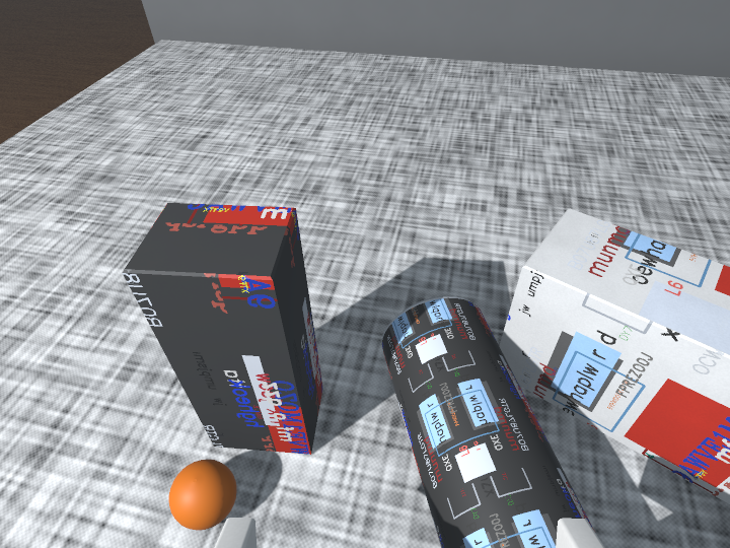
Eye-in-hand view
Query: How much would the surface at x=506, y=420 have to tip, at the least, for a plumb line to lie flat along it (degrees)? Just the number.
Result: 77
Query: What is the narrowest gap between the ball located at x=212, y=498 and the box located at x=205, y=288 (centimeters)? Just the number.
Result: 1.3
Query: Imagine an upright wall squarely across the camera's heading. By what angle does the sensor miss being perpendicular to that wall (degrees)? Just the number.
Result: 46
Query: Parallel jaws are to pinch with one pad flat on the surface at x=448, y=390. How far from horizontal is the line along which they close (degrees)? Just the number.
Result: 66
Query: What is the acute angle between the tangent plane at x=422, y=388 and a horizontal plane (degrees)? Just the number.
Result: 46
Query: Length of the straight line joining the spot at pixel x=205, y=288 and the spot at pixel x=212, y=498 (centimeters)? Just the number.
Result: 9.4
